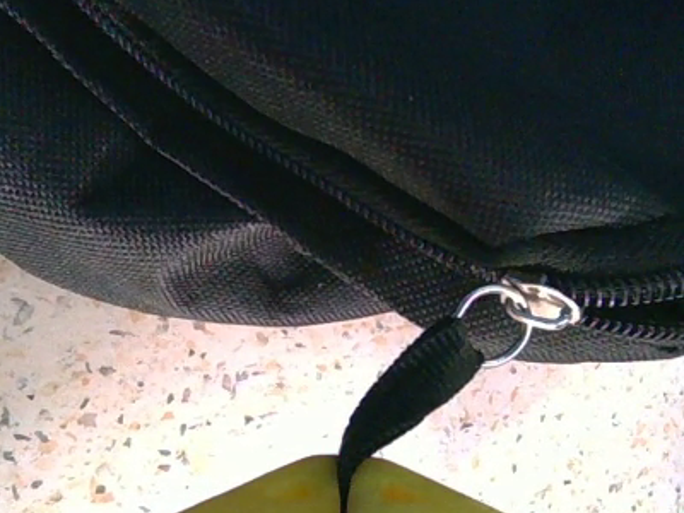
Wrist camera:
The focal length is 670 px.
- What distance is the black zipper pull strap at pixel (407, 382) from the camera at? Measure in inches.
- It's about 3.5 in away.
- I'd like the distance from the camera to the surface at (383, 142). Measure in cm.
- The depth is 8.5 cm.
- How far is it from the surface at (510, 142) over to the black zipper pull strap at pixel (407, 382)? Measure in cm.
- It comes to 3.4 cm.
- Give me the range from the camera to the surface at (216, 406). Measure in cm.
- That's 14.2 cm.
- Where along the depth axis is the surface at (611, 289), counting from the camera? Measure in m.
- About 0.090 m from the camera.
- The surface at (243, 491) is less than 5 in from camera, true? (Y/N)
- Y.
